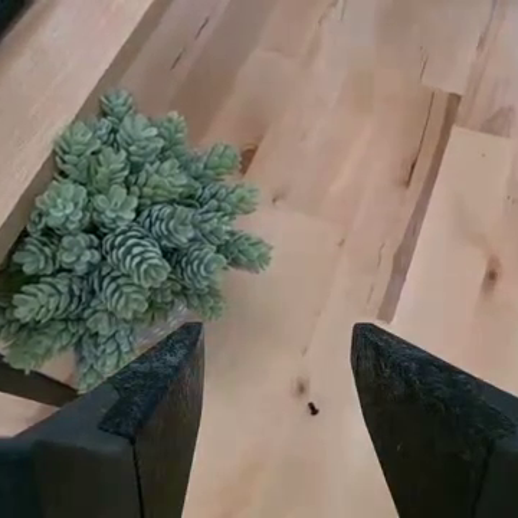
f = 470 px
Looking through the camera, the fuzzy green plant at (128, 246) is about 180 millimeters away.
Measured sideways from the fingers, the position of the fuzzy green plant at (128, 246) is 53 millimeters to the left.
